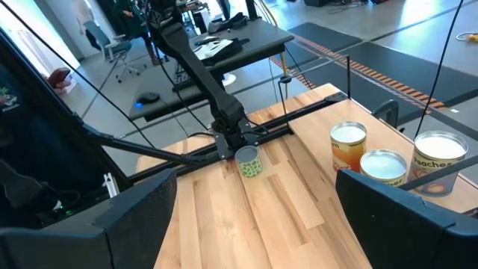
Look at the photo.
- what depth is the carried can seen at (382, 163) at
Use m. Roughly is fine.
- About 0.40 m
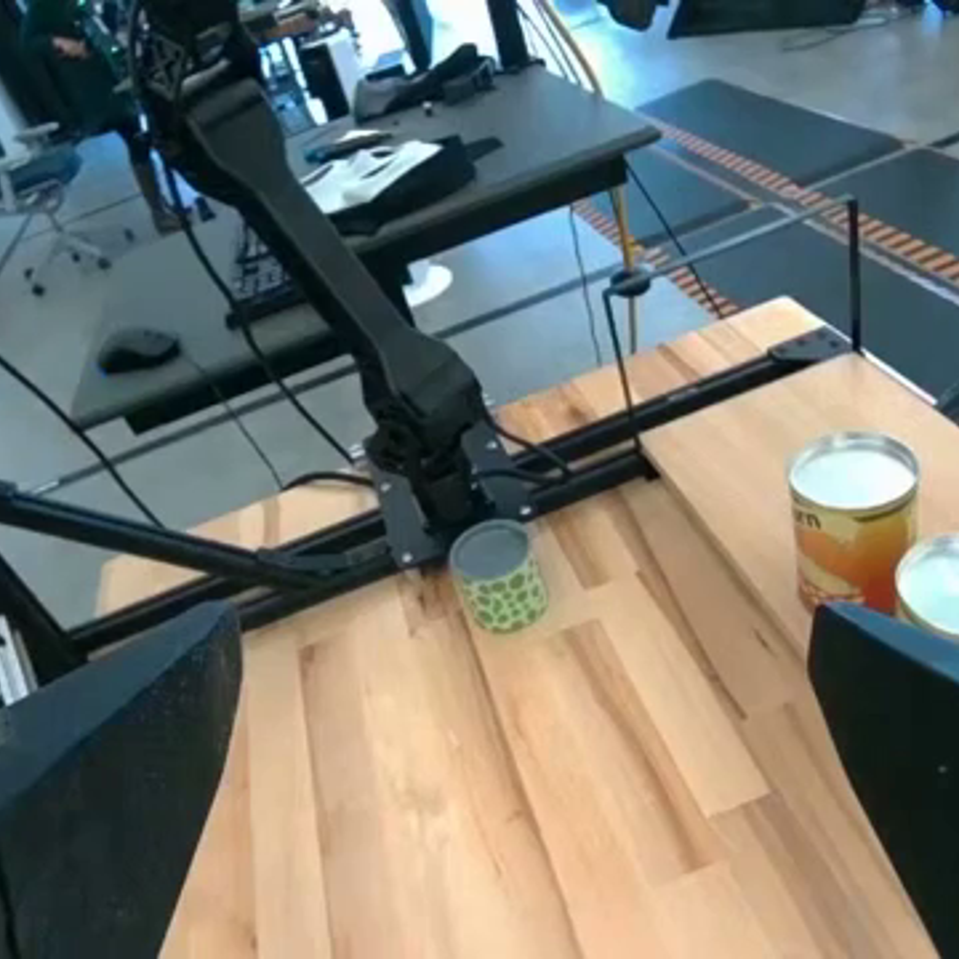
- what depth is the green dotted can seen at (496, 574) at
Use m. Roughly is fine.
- About 0.63 m
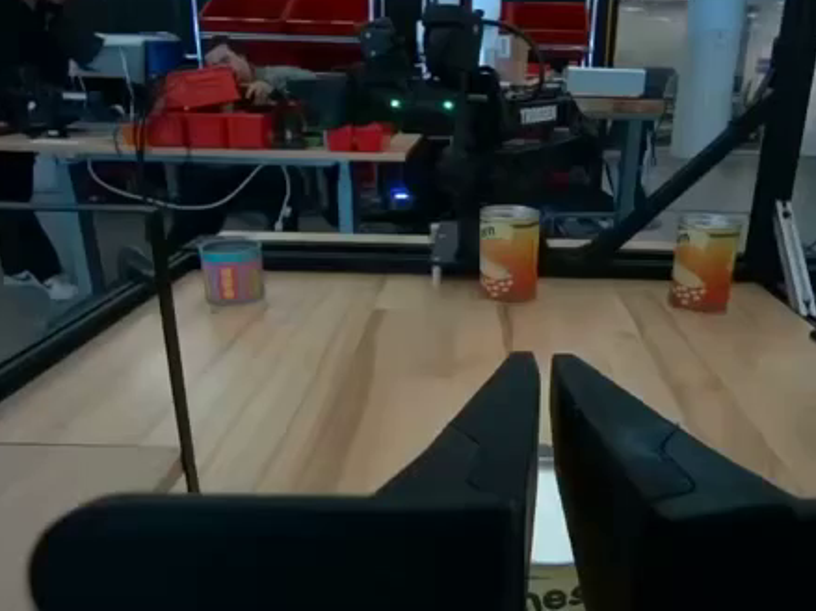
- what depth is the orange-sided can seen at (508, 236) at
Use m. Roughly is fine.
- About 0.65 m
